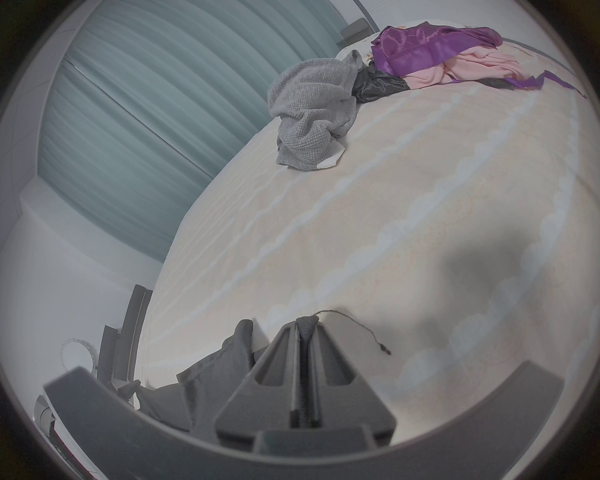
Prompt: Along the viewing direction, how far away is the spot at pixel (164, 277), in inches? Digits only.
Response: 23

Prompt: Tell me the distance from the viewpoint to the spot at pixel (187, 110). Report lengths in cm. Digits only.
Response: 89

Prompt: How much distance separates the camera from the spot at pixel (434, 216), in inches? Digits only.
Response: 4

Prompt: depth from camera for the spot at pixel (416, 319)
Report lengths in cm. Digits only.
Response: 7

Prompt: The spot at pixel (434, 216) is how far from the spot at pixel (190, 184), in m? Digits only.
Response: 1.76

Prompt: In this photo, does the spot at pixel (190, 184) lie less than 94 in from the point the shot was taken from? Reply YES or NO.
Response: YES

